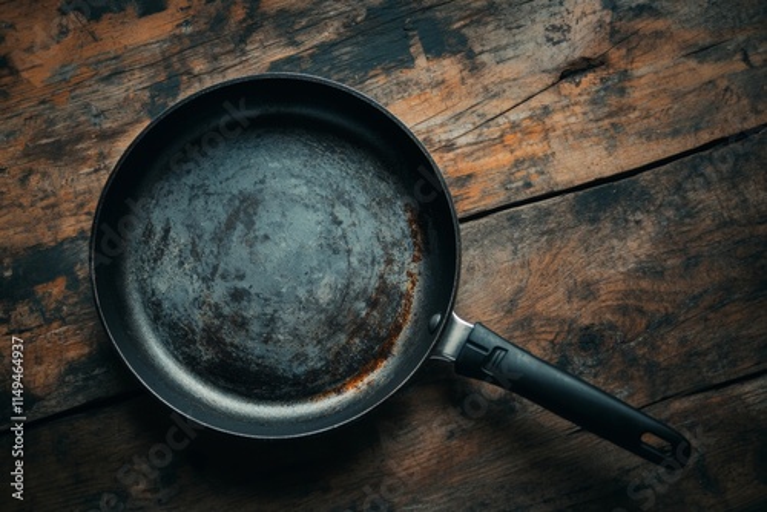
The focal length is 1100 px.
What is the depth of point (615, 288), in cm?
82.5
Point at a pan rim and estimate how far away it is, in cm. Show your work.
Position in the image: (190, 100)
Endpoints: (89, 265), (457, 235)
Size in pixels = √((457 - 89)² + (265 - 235)²) = 369 px
True size ≈ 25.6 cm
Depth = focal length × true size / size in pixels = 1100 × 25.6 / 369 = 76.3 cm
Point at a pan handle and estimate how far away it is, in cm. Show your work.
Position in the image: (562, 393)
Endpoints: (445, 334), (687, 457)
Size in pixels = √((687 - 445)² + (457 - 334)²) = 271 px
True size ≈ 18.6 cm
Depth = focal length × true size / size in pixels = 1100 × 18.6 / 271 = 75.5 cm
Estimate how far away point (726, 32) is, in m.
0.833
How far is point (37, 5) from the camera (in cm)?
82.2
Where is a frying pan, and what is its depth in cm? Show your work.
Position in the image: (302, 267)
Endpoints: (109, 180), (689, 446)
Size in pixels = √((689 - 109)² + (446 - 180)²) = 638 px
True size ≈ 47.7 cm
Depth = focal length × true size / size in pixels = 1100 × 47.7 / 638 = 82.2 cm
